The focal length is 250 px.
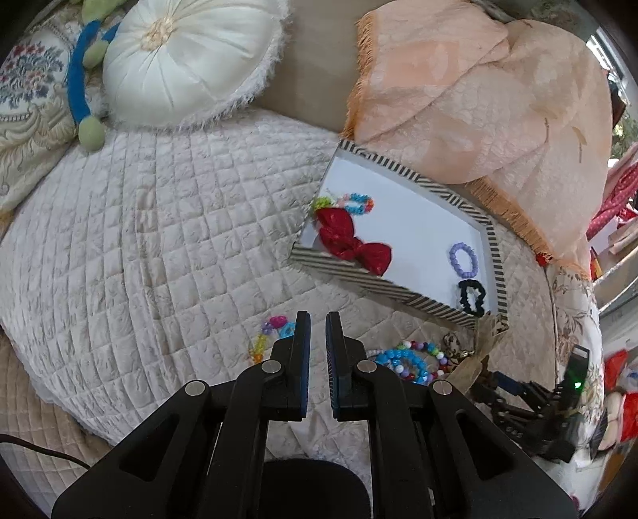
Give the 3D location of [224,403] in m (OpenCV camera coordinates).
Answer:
(-0.029, 0.044, 0.064)

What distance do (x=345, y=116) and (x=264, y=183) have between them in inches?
9.86

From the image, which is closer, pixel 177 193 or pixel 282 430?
pixel 282 430

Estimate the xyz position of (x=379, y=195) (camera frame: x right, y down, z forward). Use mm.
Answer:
(101, -104, 369)

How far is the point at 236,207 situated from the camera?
0.968 ft

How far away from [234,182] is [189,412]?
311 millimetres

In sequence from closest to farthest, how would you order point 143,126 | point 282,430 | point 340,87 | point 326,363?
1. point 282,430
2. point 326,363
3. point 143,126
4. point 340,87

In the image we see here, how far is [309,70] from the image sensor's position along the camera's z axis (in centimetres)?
37.9

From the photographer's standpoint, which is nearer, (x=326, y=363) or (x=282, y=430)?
(x=282, y=430)

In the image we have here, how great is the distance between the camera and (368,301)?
27.7 cm

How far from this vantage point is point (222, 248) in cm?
26.2

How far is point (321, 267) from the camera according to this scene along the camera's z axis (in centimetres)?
26.9

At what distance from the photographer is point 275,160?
357 millimetres

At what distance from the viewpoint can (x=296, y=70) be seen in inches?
15.11

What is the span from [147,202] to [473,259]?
19.86 inches

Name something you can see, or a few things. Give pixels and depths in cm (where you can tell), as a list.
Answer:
- quilted bed (159,240): 24.2 cm
- striped box (350,276): 26.5 cm
- chunky bright-link bracelet (268,330)
- peach fringed cloth (478,100): 30.9 cm

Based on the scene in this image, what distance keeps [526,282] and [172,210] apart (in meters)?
0.673

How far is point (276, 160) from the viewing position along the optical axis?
1.175 feet
